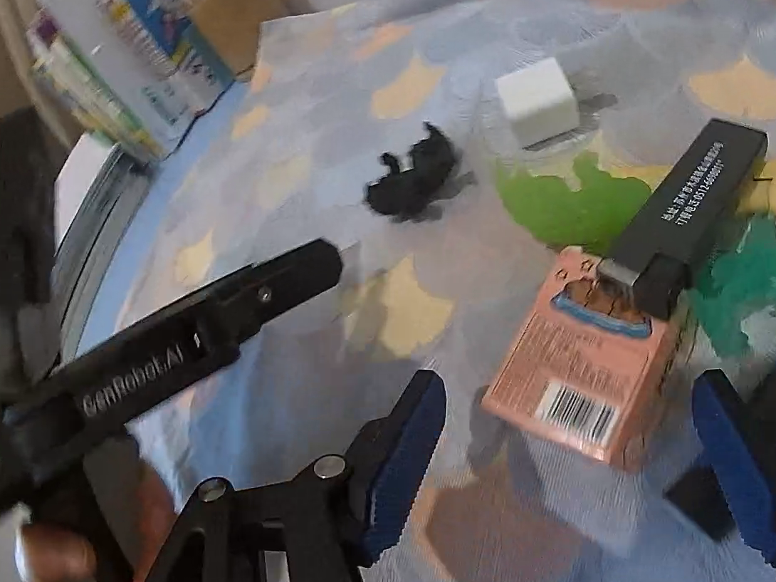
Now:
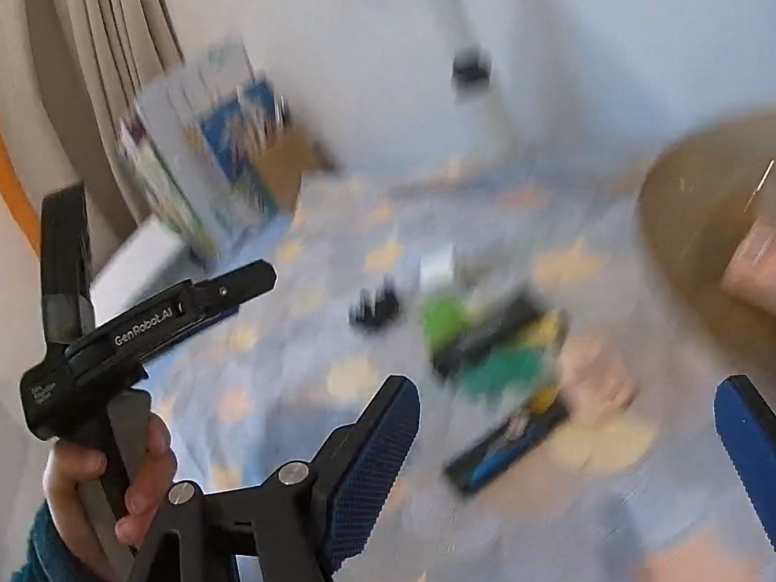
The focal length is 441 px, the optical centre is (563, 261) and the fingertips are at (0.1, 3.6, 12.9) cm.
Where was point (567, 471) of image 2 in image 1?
out of view
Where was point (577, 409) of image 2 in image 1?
out of view
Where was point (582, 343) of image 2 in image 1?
out of view
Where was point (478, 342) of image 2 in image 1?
[701, 235]
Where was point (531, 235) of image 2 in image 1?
[674, 41]
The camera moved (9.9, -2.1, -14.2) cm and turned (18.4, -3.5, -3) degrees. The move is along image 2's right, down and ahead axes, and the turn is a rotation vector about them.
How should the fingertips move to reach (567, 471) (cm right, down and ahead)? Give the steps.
Same point in image 1: out of view, so can't triangulate
Depth ≈ 21.1 cm
Right of the camera ≈ 0.2 cm
Down from the camera ≈ 10.9 cm
Offset = (right, down, depth) - fingertips = (0.2, 10.9, 21.1) - (0.1, 3.6, 12.9) = (0.1, 7.3, 8.2) cm
If I closed now, would that point be between the fingertips? no
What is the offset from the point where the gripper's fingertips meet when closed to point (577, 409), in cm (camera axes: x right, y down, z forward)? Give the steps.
Same point in image 1: out of view, so can't triangulate
Depth ≈ 23.4 cm
Right of the camera ≈ 0.8 cm
Down from the camera ≈ 8.2 cm
Offset = (right, down, depth) - fingertips = (0.8, 8.2, 23.4) - (0.1, 3.6, 12.9) = (0.7, 4.6, 10.5) cm
If I closed now, would that point be between the fingertips? no
